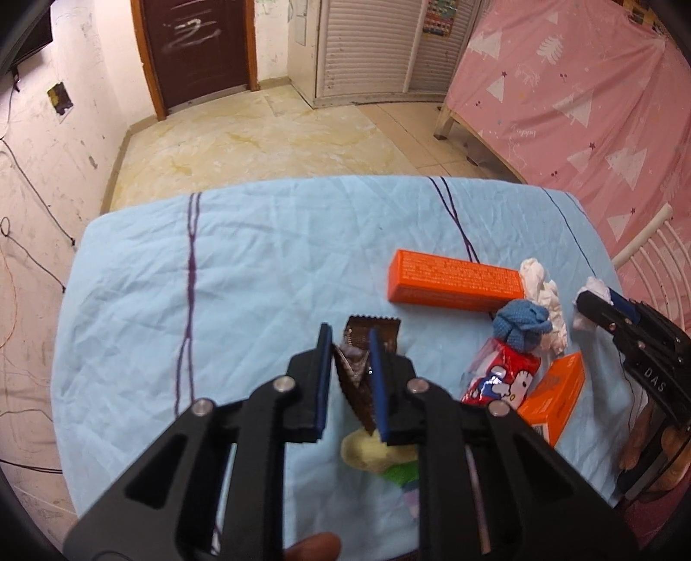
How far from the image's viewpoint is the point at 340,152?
139.6 centimetres

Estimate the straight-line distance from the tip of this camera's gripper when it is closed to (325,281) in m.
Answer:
0.05

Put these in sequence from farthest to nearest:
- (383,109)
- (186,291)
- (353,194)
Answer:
(383,109) → (353,194) → (186,291)

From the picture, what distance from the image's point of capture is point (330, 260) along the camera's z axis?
17.1 centimetres

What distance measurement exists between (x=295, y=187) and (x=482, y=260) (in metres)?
0.15

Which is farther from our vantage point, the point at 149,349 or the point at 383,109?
the point at 383,109

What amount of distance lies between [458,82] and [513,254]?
1.60 metres

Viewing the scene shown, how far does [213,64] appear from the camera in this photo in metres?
1.41

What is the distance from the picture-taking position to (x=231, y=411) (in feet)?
0.22

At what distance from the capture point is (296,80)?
1673 mm

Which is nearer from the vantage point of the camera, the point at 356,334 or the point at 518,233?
the point at 356,334

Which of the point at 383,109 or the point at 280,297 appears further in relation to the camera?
the point at 383,109

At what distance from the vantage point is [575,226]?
9.03 inches

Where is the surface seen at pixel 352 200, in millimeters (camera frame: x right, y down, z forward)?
(2, -54, 196)

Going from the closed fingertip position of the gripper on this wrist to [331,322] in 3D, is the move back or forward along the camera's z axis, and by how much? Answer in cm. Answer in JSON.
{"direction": "forward", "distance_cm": 2.1}

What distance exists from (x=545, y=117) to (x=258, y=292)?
4.811 feet

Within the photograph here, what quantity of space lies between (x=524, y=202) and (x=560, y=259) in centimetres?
7.2

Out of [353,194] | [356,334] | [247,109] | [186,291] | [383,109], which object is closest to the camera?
[356,334]

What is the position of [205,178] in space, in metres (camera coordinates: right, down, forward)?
(-0.778, -0.508, 1.221)

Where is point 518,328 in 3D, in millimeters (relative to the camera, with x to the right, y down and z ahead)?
(96, 32, 127)

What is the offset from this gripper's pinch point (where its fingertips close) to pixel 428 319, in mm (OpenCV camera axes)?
(49, -5, 29)

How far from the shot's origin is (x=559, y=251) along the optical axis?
0.673 ft

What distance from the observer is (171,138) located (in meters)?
1.40

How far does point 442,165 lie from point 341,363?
161.2 centimetres

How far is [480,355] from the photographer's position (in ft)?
0.48

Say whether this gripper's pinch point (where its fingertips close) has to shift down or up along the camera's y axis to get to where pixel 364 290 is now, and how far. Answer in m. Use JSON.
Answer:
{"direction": "up", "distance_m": 0.024}

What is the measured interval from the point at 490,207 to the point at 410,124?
177.3cm
